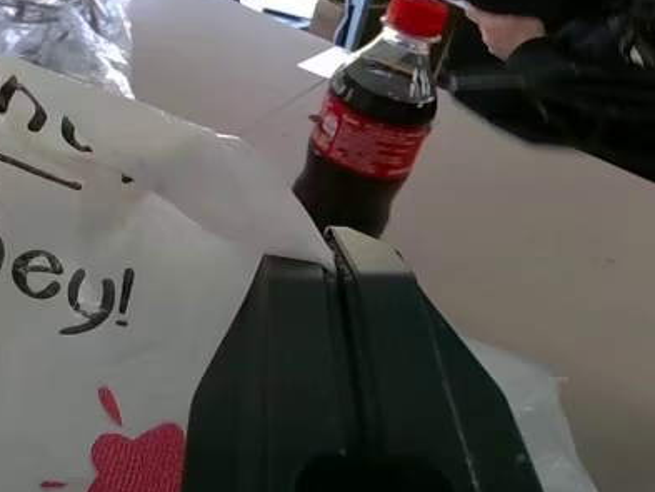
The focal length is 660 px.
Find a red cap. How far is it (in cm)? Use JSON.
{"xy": [419, 15], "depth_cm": 32.3}
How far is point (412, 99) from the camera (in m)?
0.34
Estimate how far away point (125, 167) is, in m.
0.11
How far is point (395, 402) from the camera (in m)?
0.06
